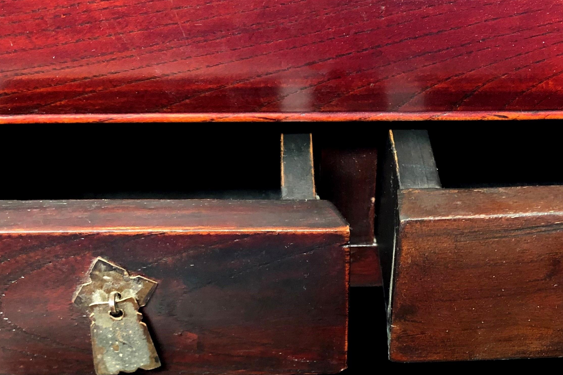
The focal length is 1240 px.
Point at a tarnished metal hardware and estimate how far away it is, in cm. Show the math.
Pixel: (118, 319)
Edges: (102, 257), (129, 372)
Span in pixels = sqrt((129 - 102)**2 + (372 - 257)**2) = 118 px
Real span ~ 6.8 cm
Distance = focal length * real span / span in pixels = 1240 * 6.8 / 118 = 71.5 cm
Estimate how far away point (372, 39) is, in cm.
75.8
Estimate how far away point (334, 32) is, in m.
0.75
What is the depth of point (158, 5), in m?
0.73
